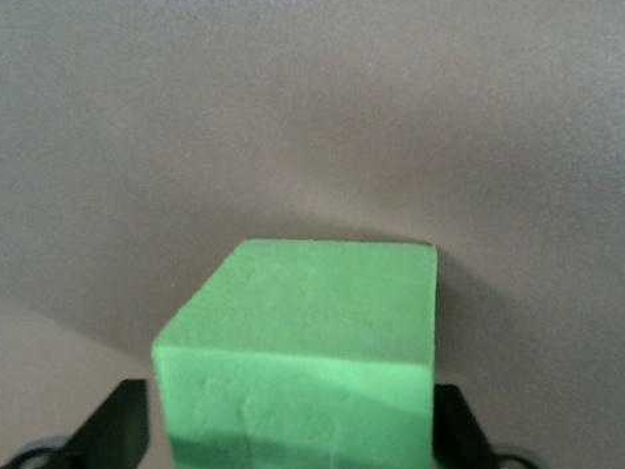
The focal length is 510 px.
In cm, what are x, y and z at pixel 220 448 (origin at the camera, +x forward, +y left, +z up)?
(11.4, 2.0, -4.7)

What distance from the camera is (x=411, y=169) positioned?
14.4cm

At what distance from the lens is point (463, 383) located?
16.7 cm

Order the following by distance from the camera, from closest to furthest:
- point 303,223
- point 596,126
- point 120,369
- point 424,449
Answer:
point 424,449
point 596,126
point 303,223
point 120,369

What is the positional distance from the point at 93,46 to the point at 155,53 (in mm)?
19

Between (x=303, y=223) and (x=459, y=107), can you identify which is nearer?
(x=459, y=107)

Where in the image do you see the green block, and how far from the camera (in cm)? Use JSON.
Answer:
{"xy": [304, 383], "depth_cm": 10.5}

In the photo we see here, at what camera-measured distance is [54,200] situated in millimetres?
168

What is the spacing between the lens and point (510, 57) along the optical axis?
0.420ft

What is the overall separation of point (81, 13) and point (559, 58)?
0.131 meters

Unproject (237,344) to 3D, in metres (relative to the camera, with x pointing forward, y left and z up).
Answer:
(0.108, 0.016, -0.023)

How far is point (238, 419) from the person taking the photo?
0.111 meters

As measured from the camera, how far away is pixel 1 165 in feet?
0.547

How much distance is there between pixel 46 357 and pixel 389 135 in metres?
0.151

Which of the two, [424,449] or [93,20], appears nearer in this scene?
[424,449]

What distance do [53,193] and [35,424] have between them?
4.02 inches

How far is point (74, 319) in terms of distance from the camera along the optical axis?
18.5 cm

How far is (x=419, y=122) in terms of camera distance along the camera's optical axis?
0.138 m
